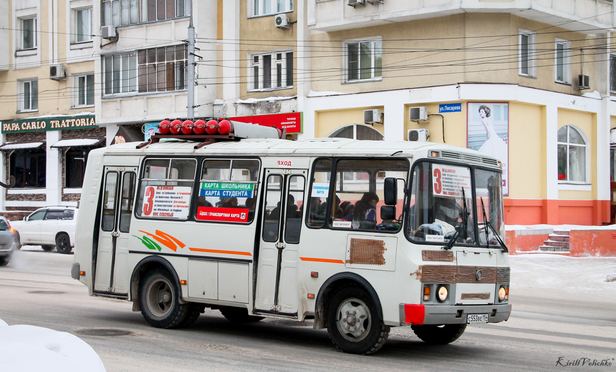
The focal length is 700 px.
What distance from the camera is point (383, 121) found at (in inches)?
981

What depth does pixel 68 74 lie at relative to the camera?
35.4 meters

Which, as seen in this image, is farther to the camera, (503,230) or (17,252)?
(17,252)

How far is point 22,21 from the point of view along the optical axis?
37469mm

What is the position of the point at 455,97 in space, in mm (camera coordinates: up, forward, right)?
(2967, 23328, 4927)

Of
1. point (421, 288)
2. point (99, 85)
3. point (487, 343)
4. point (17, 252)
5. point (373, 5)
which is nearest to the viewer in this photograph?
point (421, 288)

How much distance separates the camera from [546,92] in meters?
24.7

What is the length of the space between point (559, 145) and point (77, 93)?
76.4 feet

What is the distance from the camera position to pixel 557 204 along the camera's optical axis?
24938 mm

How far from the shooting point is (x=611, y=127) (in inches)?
1094

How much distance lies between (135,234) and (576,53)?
70.5 feet

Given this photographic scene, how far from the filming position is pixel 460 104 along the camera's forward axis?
23453mm

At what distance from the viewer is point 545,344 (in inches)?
354

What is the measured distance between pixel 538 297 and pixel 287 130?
1465 cm

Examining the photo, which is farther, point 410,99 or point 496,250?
point 410,99

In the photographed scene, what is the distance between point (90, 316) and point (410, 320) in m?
5.64

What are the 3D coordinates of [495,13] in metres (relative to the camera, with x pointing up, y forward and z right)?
(5.74, 23.27, 6.27)

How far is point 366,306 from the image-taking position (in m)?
8.05

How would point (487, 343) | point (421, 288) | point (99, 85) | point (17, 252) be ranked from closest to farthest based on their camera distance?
1. point (421, 288)
2. point (487, 343)
3. point (17, 252)
4. point (99, 85)

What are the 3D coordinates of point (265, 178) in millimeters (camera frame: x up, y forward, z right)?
(99, 9102, -560)

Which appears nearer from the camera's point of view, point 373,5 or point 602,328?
point 602,328

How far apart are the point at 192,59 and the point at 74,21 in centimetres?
1379

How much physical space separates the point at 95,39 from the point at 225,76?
7337mm
